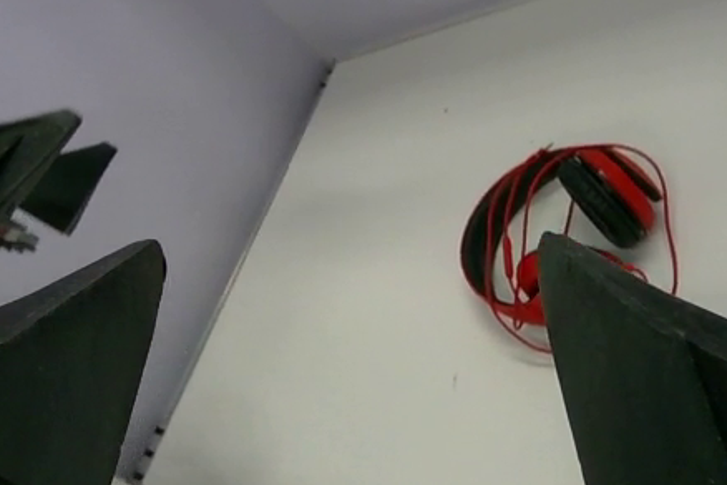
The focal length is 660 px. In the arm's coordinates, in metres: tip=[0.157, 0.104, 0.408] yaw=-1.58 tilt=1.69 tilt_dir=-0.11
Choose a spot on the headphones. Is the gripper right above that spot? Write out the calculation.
Headphones: pixel (603, 180)
Going straight down, the gripper lands: below the picture
Offset right in the picture ≈ -0.004 m
Offset up in the picture ≈ 0.284 m
Picture right, in the arm's axes = (cos(yaw), sin(yaw)) = (cos(-1.58), sin(-1.58)) = (-0.009, -1.000)
Picture up, in the arm's axes = (-sin(yaw), cos(yaw)) = (1.000, -0.009)
Move = offset right * picture right + offset up * picture up = -0.004 * (-0.009, -1.000) + 0.284 * (1.000, -0.009) = (0.284, 0.001) m
Target = tip + move = (0.157, 0.104) + (0.284, 0.001) = (0.441, 0.105) m
Distance to move = sqrt(0.284^2 + 0.001^2) = 0.284 m
Lined up (within 0.02 m)? 0.284 >= 0.02, so no
